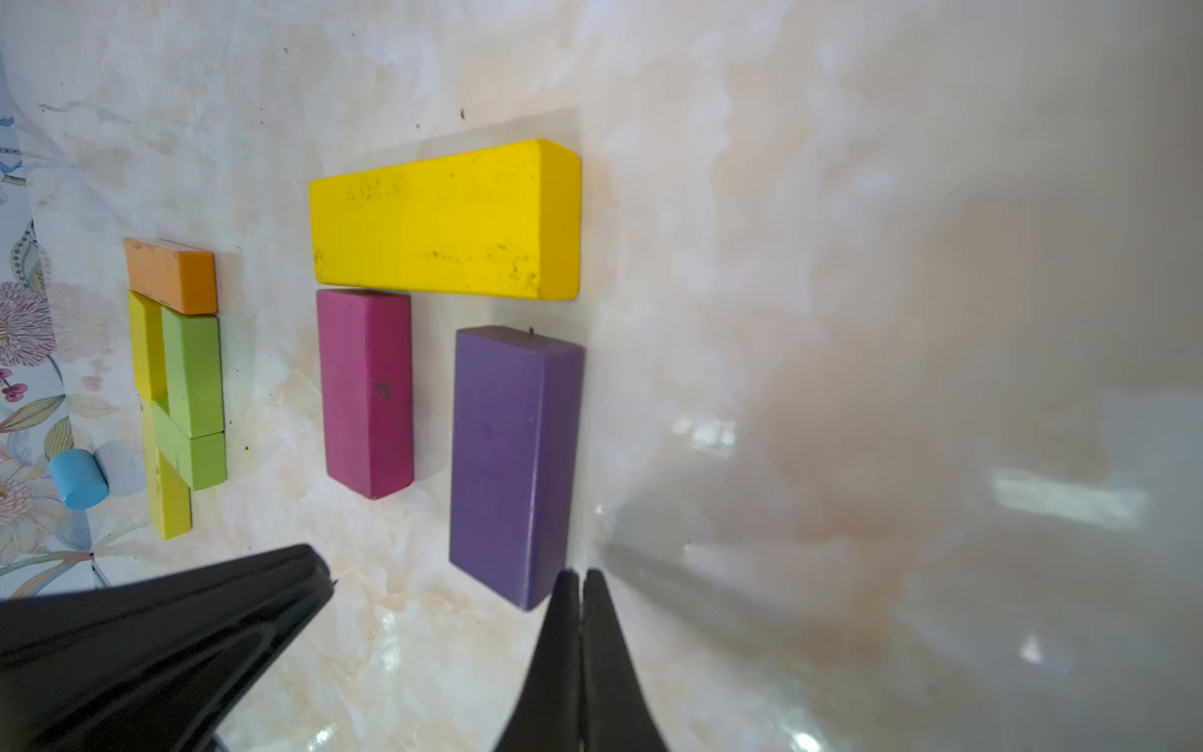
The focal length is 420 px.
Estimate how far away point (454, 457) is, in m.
0.105
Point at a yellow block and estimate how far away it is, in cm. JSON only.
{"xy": [465, 223], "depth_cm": 9.6}
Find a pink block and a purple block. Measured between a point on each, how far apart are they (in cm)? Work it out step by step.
Pink block: pixel (361, 317), depth ≈ 12.4 cm
Purple block: pixel (520, 371), depth ≈ 9.4 cm
Difference across the image ≈ 5.3 cm
Depth difference = 12.4 − 9.4 = 3.0 cm
Distance = √(difference across the image² + depth difference²) = √(5.3² + 3.0²) = 6.1 cm
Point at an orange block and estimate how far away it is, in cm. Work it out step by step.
Position in the image: (173, 275)
Opposite edges: (168, 306), (173, 242)
Apparent size = √((173 − 168)² + (306 − 242)²) = 64 px
Real size ≈ 3.2 cm
Distance from the camera = focal length × real size / apparent size = 420 × 3.2 / 64 = 21.0 cm
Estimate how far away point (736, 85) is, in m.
0.078
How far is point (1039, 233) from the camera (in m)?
0.060
